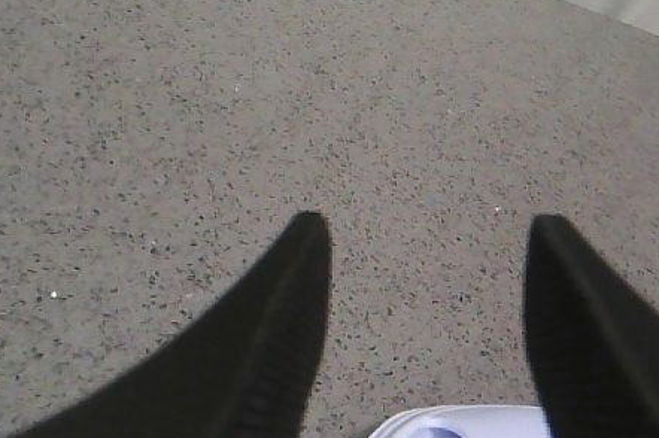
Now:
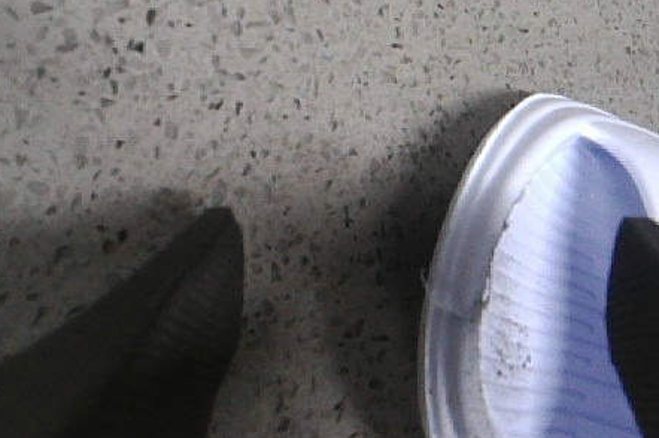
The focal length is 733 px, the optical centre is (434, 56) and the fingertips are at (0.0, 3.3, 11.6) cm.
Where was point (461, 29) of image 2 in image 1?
[339, 391]
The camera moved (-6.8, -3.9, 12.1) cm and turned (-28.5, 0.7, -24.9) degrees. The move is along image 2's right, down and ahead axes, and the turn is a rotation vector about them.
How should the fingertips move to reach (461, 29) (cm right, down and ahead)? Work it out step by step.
Same point in image 1: (339, 391)
Lens distortion: small
Corrected for the turn = (339, 391) rotated by (28.5, -0.7, 24.9) degrees = (290, -50)
Parallax in x = 290 - 461 = -171 px
Pixels from centre = 290 - 434 = -144 px
Depth = (focal length · move right - pixels from centre · move ahead) / parallax = (733 · (-6.8) - (-144) · 12.1) / (-171) = (-4984.4 - (-1742.4)) / (-171) = -3242 / (-171) = 19.0 cm
Right of the camera = (x - centre x) · depth / focal length = (461 - 434) · 19.0 / 733 = 0.7 cm
Down from the camera = (y - centre y) · depth / focal length = (29 - 56) · 19.0 / 733 = -0.7 cm
From the fingertips = (right, down, depth) - fingertips = (0.7, -0.7, 19.0) - (0.0, 3.3, 11.6) = (0.7, -4.0, 7.4) cm
Would closing now pinch that exact spot? no
